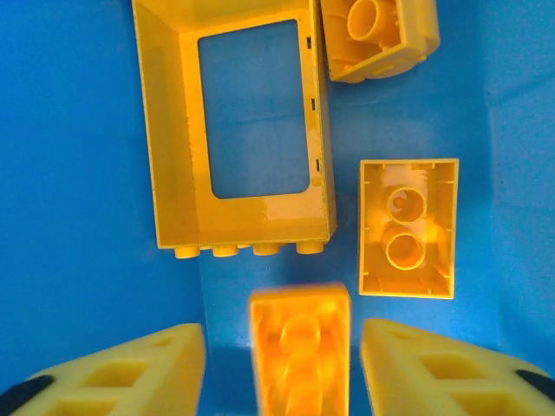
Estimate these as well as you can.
what is distance of pixel (427,237) to the camera
I'd estimate 0.121 m.
Tell me the distance from the viewpoint to pixel (346,236).
0.143 m or so.
Check which of pixel (160,38) and pixel (507,56) is farther from the camera.
Pixel (160,38) lies farther out.
Please determine how far apart pixel (302,42) and pixel (398,61) are.
They're about 0.041 m apart.
What is the depth value of pixel (418,36)?
Close to 0.105 m.
